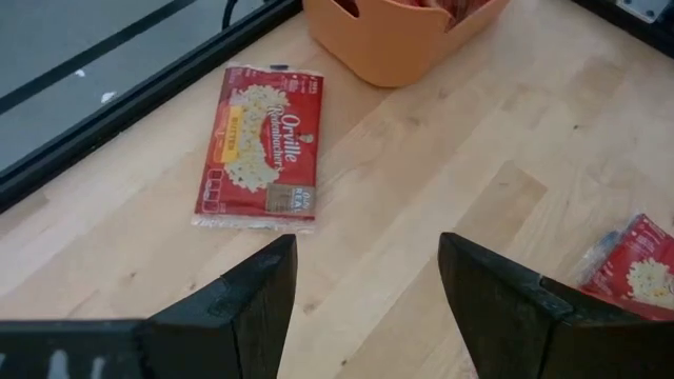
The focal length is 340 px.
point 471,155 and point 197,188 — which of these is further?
point 471,155

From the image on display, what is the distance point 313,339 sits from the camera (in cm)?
27.1

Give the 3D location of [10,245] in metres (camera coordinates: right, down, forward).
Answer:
(-0.275, 0.044, 0.282)

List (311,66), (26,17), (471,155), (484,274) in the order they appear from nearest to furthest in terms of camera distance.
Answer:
1. (484,274)
2. (471,155)
3. (311,66)
4. (26,17)

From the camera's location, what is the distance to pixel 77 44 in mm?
1411

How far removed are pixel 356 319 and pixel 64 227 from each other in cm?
26.2

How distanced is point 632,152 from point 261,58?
1.376ft

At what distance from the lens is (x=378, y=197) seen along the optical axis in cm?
32.4

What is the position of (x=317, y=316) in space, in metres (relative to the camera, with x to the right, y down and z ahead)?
(-0.018, 0.101, 0.278)

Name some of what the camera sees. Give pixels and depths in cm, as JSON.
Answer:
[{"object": "tub", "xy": [395, 43], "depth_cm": 31.0}]

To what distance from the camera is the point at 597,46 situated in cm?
42.8

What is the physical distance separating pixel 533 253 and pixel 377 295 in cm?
15.2

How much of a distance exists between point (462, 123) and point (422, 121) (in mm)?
44

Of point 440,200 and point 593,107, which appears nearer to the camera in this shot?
point 440,200

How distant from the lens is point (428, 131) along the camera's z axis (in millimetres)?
358

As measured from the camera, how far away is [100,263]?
11.09 inches

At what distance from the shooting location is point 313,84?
354 millimetres

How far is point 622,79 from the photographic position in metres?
0.409
